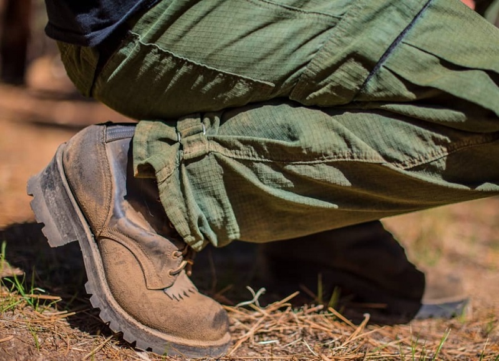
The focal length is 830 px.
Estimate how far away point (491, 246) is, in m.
1.483
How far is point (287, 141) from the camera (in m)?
0.873
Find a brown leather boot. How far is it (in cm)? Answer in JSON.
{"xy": [365, 274], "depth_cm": 110.8}
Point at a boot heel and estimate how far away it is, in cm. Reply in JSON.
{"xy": [55, 204], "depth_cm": 92.1}
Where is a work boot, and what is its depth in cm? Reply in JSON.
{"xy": [126, 245], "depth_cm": 89.5}
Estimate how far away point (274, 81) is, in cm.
87.4
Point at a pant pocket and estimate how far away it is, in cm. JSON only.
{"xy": [169, 83], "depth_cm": 89.6}
